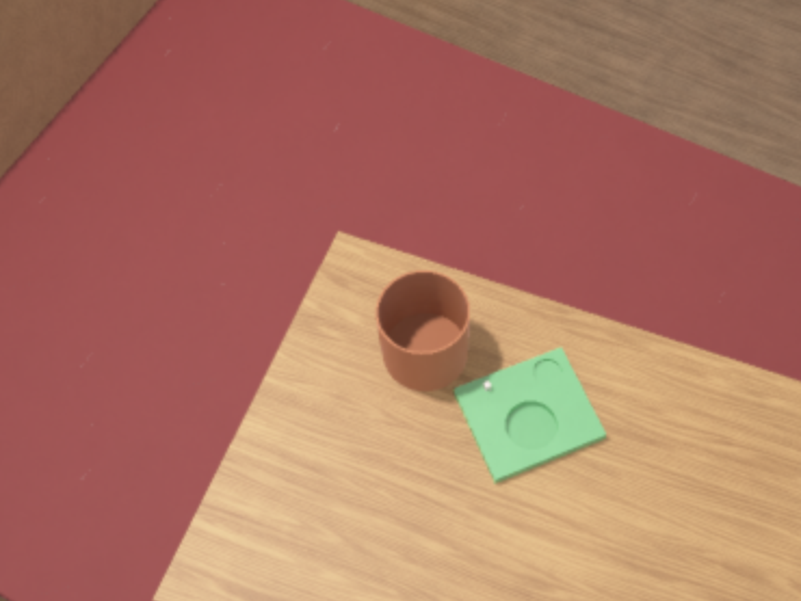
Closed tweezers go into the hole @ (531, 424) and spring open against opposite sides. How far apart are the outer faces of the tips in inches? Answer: 2 inches
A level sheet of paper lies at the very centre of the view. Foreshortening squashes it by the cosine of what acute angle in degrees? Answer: 28 degrees
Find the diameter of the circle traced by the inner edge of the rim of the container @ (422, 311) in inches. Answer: 3 inches
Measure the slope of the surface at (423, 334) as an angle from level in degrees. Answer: 0 degrees
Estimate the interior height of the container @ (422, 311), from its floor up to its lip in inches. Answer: 3 inches
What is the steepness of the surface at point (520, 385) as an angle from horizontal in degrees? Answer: 0 degrees
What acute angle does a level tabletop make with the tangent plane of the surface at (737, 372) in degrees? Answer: 0 degrees
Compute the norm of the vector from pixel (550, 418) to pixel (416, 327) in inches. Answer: 7 inches
